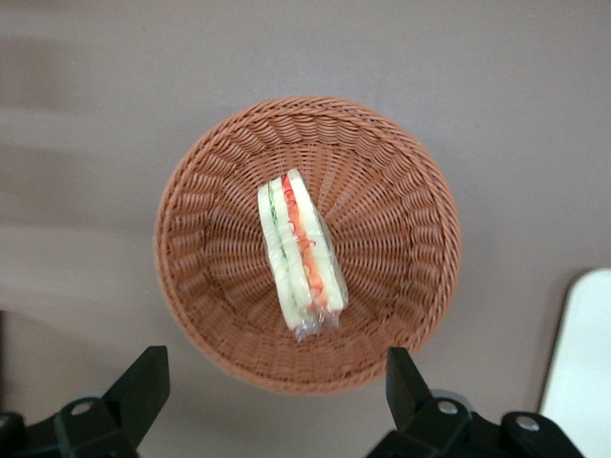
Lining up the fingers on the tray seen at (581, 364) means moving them 326 millimetres to the right and 137 millimetres down.
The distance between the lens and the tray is 420 millimetres.
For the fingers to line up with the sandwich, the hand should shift 6 millimetres to the right.
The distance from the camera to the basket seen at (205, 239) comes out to 400 millimetres.
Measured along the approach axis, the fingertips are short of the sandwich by 145 millimetres.
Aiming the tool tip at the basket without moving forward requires 97 millimetres to the left and 7 millimetres up.
